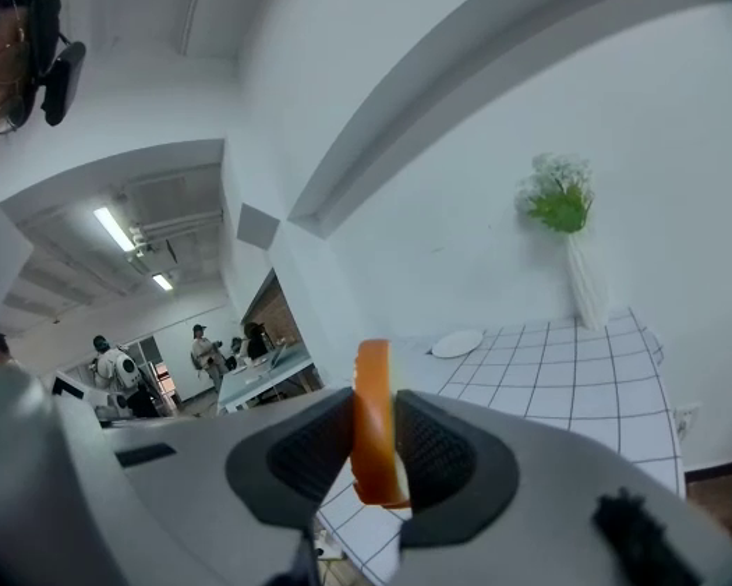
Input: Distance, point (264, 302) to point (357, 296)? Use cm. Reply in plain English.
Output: Roughly 213.2 cm.
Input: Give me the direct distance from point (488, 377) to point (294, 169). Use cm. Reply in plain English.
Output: 97.4 cm or so.
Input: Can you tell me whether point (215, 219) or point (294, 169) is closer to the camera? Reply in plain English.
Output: Looks like point (294, 169).
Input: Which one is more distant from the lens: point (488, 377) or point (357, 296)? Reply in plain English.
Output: I'd go with point (357, 296).
